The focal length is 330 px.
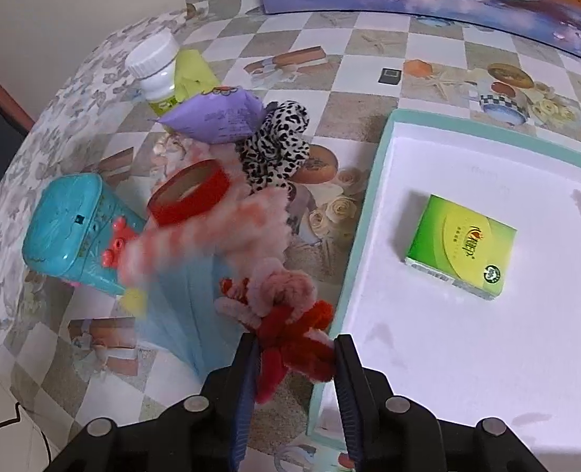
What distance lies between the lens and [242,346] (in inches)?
4.10

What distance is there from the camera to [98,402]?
0.22 metres

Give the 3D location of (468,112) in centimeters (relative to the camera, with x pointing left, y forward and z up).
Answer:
(-15.8, 24.4, 11.3)

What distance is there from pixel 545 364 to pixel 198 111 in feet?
0.96

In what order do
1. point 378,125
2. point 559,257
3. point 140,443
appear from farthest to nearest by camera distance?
point 378,125 > point 559,257 > point 140,443

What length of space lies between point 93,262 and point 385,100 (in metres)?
0.28

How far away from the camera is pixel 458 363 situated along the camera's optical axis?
0.554 feet

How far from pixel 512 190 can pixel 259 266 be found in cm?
20.3

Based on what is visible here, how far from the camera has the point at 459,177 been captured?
21.9 cm

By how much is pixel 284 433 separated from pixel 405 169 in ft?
0.68

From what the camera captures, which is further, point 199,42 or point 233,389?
point 199,42

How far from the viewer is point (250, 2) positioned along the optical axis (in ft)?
1.38

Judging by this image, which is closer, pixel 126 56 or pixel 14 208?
pixel 14 208

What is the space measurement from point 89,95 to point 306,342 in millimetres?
568

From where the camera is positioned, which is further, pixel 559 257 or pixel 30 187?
pixel 30 187

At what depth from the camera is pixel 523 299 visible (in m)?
0.17

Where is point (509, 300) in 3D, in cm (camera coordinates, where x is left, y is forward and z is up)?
(-14.3, 17.5, -4.0)

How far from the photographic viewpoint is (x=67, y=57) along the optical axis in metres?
0.69

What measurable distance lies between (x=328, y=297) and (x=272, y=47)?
1.019ft

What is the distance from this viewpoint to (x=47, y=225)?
0.19 m

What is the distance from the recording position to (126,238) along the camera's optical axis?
23.6 centimetres

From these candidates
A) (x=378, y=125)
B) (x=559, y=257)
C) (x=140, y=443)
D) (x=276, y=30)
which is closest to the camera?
(x=140, y=443)

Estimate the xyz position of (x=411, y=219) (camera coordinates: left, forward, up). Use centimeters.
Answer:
(-8.4, 21.6, 1.3)
